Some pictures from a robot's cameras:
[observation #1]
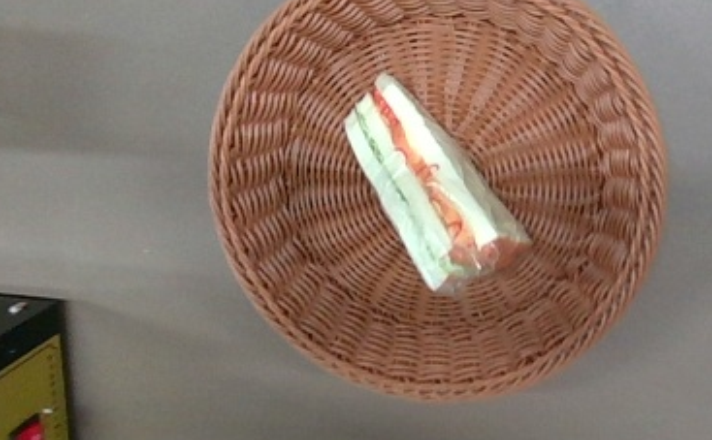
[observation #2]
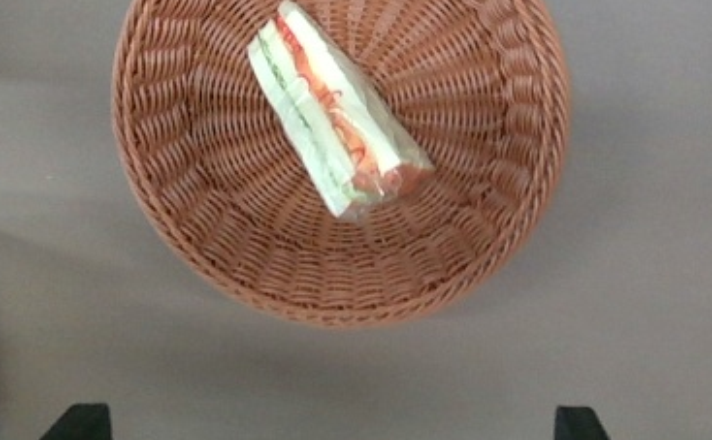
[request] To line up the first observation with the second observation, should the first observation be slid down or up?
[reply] Up
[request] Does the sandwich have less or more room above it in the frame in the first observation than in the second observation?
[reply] More
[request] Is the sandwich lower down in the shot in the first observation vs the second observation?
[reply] Yes
